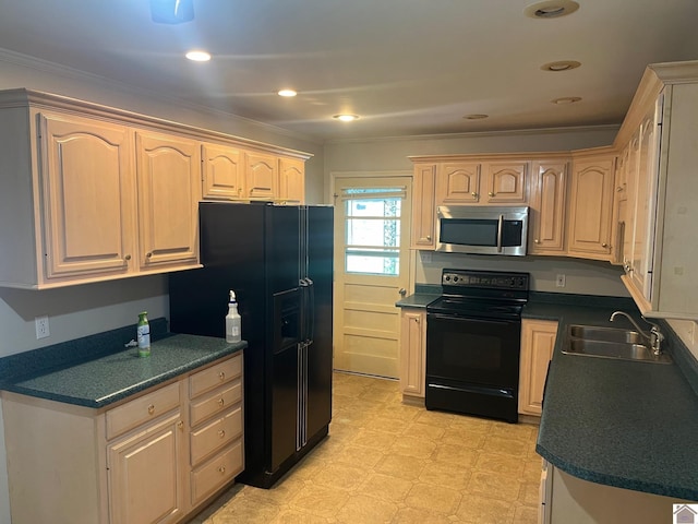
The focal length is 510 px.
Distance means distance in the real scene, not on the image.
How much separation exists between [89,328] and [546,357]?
10.5 ft

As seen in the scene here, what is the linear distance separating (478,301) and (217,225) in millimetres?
2555

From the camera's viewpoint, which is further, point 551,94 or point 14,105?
point 551,94

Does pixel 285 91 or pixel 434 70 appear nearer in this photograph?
pixel 434 70

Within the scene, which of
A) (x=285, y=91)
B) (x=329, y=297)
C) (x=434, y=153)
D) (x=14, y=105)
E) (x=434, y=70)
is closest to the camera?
(x=14, y=105)

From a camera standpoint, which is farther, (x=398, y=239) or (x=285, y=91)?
(x=398, y=239)

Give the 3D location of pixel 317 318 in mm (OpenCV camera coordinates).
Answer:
(-215, 389, 3549)

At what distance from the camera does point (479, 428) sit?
404cm

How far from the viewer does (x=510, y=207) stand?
4.25 metres

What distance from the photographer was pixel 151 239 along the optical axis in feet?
8.89

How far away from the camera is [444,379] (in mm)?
4309

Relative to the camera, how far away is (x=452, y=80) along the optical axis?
2838mm

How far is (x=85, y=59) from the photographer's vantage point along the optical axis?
98.7 inches

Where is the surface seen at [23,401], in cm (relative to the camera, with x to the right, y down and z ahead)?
(-149, 64, 235)

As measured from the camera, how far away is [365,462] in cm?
348

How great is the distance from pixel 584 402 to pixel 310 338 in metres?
1.79

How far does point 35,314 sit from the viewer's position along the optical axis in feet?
8.31

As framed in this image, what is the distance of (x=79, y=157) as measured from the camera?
2.29 meters

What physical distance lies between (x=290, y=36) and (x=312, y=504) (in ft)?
8.17

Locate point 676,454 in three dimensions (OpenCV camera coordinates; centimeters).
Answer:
(108, 64, 170)

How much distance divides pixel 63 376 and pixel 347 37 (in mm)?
2040

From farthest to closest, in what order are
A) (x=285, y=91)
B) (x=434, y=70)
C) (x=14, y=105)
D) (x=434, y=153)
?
(x=434, y=153)
(x=285, y=91)
(x=434, y=70)
(x=14, y=105)

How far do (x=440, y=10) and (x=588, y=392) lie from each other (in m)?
1.73
